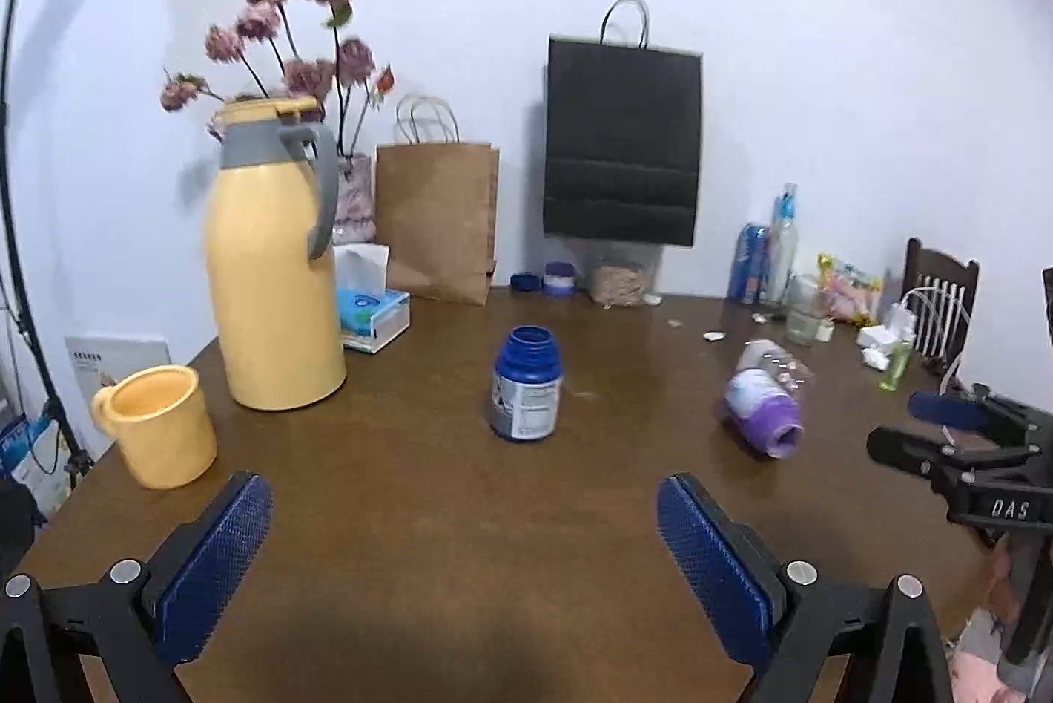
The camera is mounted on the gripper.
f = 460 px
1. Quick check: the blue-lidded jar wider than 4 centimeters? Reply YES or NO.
YES.
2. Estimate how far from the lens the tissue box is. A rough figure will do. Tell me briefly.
It's 56 centimeters away.
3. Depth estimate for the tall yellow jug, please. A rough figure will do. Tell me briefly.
Maybe 39 centimeters.
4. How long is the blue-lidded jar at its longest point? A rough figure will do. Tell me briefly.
That's around 11 centimeters.
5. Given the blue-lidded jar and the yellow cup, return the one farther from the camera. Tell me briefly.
The blue-lidded jar is deeper.
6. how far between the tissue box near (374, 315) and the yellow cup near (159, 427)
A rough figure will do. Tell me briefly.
Roughly 30 centimeters.
